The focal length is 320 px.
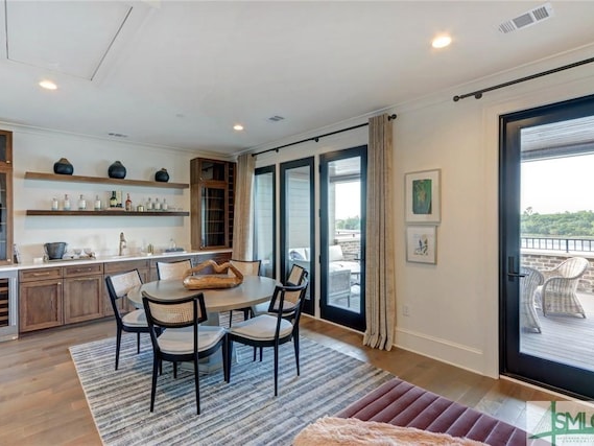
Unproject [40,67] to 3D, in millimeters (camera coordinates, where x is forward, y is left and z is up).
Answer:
(2598, 2099, 1273)

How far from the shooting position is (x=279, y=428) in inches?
86.8

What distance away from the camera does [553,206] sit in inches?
103

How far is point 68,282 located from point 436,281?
180 inches

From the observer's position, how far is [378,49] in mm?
2375

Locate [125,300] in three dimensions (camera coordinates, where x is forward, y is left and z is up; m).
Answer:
(4.58, 2.47, -1.11)

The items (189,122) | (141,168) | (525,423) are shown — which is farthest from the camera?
(141,168)

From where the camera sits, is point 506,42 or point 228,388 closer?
point 506,42

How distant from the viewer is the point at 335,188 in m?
4.35

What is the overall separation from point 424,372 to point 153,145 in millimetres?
5187

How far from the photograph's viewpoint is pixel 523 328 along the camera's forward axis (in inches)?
109

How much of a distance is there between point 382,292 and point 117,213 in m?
4.17

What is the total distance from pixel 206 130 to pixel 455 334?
13.2 ft

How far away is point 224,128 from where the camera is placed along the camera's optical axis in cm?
446

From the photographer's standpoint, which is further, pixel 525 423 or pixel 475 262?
pixel 475 262

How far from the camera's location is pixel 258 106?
357cm

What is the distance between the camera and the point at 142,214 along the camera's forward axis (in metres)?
5.22

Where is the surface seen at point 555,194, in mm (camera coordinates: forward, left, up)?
(2607, -2154, 235)

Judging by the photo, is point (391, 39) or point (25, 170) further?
point (25, 170)

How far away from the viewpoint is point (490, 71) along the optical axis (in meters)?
2.74

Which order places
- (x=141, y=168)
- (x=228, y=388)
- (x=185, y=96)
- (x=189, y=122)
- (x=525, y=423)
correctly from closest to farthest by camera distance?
(x=525, y=423), (x=228, y=388), (x=185, y=96), (x=189, y=122), (x=141, y=168)

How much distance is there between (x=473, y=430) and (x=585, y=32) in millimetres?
2676

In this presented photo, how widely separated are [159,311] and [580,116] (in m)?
3.58
